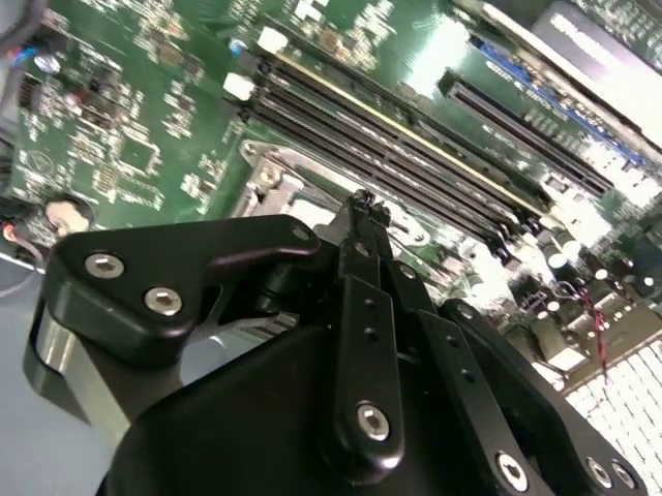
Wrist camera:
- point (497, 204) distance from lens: 192 mm.
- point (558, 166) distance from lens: 174 mm.
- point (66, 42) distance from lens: 161 mm.
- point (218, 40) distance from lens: 159 mm.
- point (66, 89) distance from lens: 172 mm.
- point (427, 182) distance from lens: 189 mm.
